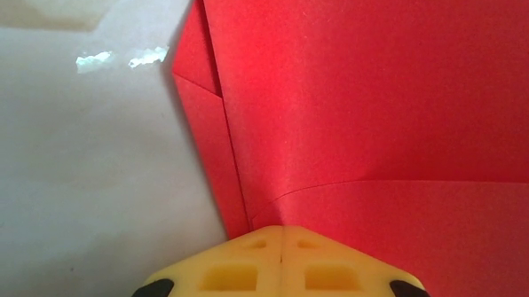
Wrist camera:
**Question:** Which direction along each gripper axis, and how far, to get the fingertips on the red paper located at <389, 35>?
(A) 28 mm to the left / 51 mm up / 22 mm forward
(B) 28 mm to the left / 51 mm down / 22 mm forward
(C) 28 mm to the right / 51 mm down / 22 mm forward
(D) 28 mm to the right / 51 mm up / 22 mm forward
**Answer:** (D) 28 mm to the right / 51 mm up / 22 mm forward

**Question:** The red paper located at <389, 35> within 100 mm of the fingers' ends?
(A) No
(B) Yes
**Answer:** (B) Yes

